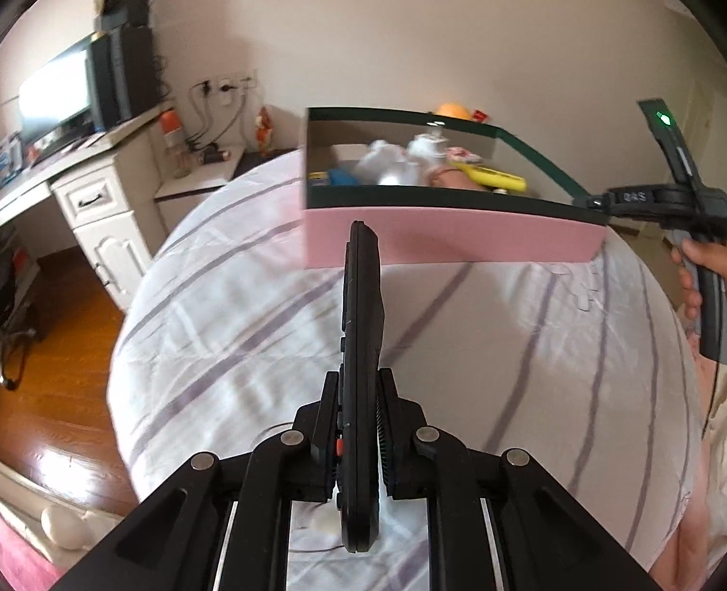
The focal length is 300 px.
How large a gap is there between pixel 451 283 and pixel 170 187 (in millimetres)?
1064

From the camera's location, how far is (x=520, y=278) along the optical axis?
202 millimetres

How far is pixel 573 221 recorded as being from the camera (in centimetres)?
19.4

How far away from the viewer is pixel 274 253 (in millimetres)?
194

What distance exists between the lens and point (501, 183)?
0.270 metres

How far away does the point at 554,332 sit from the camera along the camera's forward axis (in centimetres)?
16.8

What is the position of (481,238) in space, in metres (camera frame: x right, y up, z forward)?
(0.083, 0.040, 0.194)

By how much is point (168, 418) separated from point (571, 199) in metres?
0.374

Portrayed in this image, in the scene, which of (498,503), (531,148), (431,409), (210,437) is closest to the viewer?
(498,503)

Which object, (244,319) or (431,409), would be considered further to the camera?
(244,319)

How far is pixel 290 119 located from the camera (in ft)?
3.479

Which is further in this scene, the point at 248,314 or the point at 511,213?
the point at 511,213

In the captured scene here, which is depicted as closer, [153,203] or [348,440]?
[348,440]

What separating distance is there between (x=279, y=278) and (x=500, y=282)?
151 millimetres

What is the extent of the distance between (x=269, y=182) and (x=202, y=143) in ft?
3.660

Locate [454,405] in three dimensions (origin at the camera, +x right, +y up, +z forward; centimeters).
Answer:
(4.4, -5.3, 13.1)

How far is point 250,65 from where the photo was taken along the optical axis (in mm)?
842

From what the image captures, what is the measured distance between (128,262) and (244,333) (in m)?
1.007

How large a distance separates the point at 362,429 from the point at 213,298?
0.129 meters

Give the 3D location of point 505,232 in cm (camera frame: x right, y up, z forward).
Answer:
(10.3, 4.6, 19.3)

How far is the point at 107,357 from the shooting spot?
2.681 ft

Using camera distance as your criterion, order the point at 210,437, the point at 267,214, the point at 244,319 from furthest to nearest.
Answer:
the point at 267,214 → the point at 244,319 → the point at 210,437

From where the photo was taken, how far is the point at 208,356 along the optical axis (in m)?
0.135
